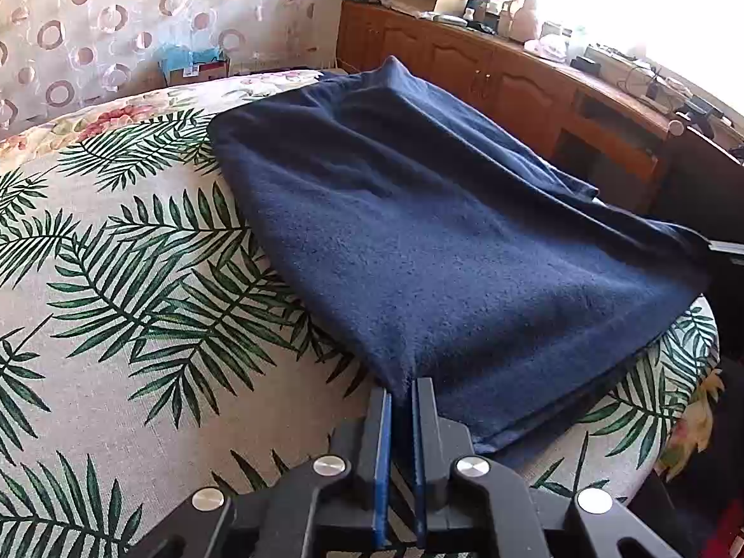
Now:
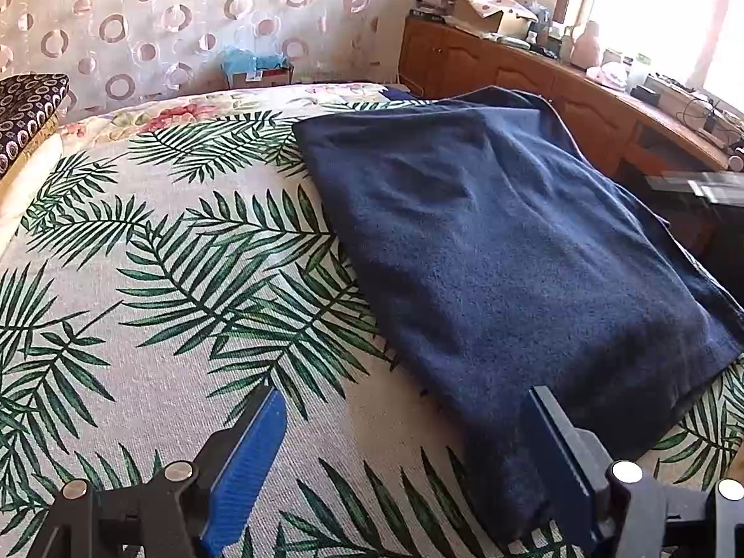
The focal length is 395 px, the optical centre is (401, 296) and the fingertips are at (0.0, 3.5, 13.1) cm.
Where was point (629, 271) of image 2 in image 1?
[549, 242]
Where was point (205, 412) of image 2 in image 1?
[127, 414]
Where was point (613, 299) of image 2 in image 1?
[521, 270]
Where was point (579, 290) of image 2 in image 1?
[490, 266]
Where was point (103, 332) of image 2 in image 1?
[37, 347]
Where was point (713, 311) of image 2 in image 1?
[643, 276]
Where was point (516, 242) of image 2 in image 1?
[426, 222]
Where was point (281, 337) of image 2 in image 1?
[193, 335]
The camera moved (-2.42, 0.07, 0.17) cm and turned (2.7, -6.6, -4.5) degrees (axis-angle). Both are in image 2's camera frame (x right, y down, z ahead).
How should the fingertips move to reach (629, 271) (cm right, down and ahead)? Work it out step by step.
Match in image 1: (549, 242)
Lens distortion: too large to triangulate
Depth by eye ≈ 21.0 cm
Right of the camera ≈ 13.7 cm
Down from the camera ≈ -1.5 cm
From the fingertips = (right, down, depth) - fingertips = (13.7, -1.5, 21.0) - (0.0, 3.5, 13.1) = (13.7, -5.0, 7.9) cm
If I closed now, would that point be between the fingertips? no
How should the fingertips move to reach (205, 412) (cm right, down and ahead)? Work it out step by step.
Match in image 1: (127, 414)
Lens distortion: too large to triangulate
Depth by eye ≈ 13.9 cm
Right of the camera ≈ -7.8 cm
Down from the camera ≈ 4.7 cm
From the fingertips = (right, down, depth) - fingertips = (-7.8, 4.7, 13.9) - (0.0, 3.5, 13.1) = (-7.8, 1.2, 0.8) cm
If I closed now, would that point be between the fingertips? no
